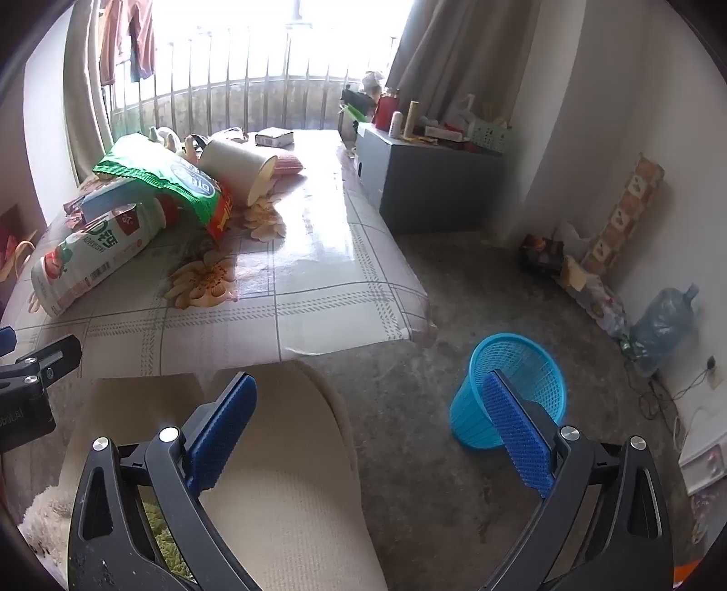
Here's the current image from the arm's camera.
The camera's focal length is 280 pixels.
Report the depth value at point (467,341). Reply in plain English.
It's about 0.856 m away.

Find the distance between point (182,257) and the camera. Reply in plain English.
Roughly 0.246 m from the viewpoint.

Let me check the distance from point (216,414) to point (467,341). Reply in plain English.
About 0.864 m.

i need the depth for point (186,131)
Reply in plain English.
Looks like 1.525 m.

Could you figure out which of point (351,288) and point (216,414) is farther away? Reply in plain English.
Point (351,288) is more distant.

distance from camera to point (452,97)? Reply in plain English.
It's roughly 1.065 m from the lens.

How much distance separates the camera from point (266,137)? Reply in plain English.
Estimated at 0.504 m.

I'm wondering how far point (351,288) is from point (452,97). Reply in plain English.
1.341 m or so.

